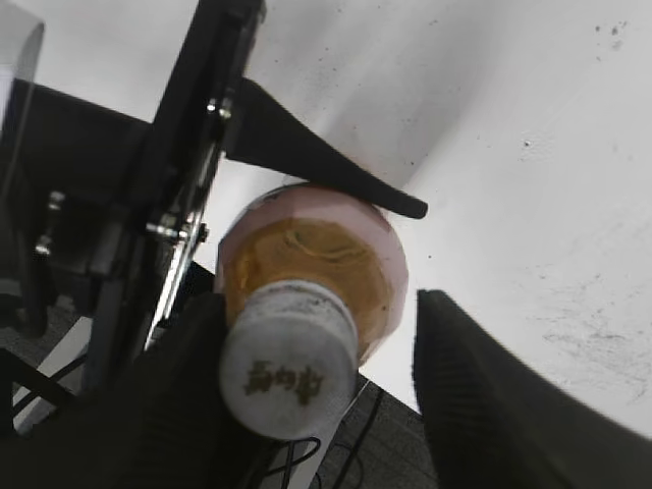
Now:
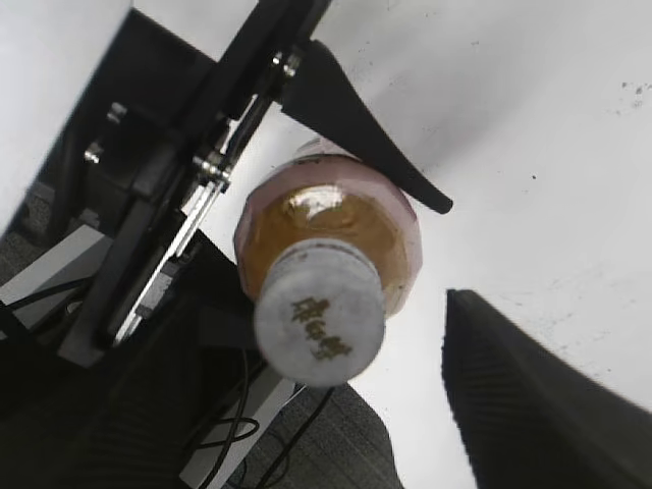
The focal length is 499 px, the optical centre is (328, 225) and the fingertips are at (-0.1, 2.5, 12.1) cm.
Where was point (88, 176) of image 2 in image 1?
[49, 267]
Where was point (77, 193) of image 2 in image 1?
[42, 283]
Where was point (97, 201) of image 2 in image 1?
[66, 287]
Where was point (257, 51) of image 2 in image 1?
[188, 103]
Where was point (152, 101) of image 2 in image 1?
[92, 179]
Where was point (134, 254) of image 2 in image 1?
[116, 330]
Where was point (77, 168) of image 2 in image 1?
[33, 262]
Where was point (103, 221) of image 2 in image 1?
[77, 305]
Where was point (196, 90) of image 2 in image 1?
[134, 157]
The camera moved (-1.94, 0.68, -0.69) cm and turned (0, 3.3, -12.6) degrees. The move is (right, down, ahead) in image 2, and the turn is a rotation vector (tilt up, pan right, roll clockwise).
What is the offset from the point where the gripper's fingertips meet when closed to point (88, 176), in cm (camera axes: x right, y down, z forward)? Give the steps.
Match in image 1: (49, 267)
Lens distortion: small
With the camera's turn undone = (49, 267) rotated by (0, -3.3, 12.6) degrees = (8, 201)
Parallax in x = 8 − 88 = -80 px
Pixels from centre = 8 − 328 = -320 px
Depth = (focal length × move right − pixels from centre × move ahead) ÷ parallax = (499 × (-1.94) − (-320) × (-0.69)) ÷ (-80) = (-968.06 − 220.8) ÷ (-80) = -1188.86 ÷ (-80) = 14.9 cm
Right of the camera = (x − centre x) × depth ÷ focal length = (88 − 328) × 14.9 ÷ 499 = -7.2 cm
Down from the camera = (y − centre y) × depth ÷ focal length = (176 − 225) × 14.9 ÷ 499 = -1.5 cm
Offset = (right, down, depth) − fingertips = (-7.2, -1.5, 14.9) − (-0.1, 2.5, 12.1) = (-7.1, -4.0, 2.8) cm
Between the fingers? no
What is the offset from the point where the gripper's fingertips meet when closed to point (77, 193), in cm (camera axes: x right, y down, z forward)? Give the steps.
Match in image 1: (42, 283)
Lens distortion: small
With the camera's turn undone = (42, 283) rotated by (0, -3.3, 12.6) degrees = (-3, 216)
Parallax in x = -3 − 77 = -80 px
Pixels from centre = -3 − 328 = -331 px
Depth = (focal length × move right − pixels from centre × move ahead) ÷ parallax = (499 × (-1.94) − (-331) × (-0.69)) ÷ (-80) = (-968.06 − 228.39) ÷ (-80) = -1196.45 ÷ (-80) = 15.0 cm
Right of the camera = (x − centre x) × depth ÷ focal length = (77 − 328) × 15.0 ÷ 499 = -7.5 cm
Down from the camera = (y − centre y) × depth ÷ focal length = (193 − 225) × 15.0 ÷ 499 = -1.0 cm
Offset = (right, down, depth) − fingertips = (-7.5, -1.0, 15.0) − (-0.1, 2.5, 12.1) = (-7.4, -3.5, 2.9) cm
Between the fingers? no
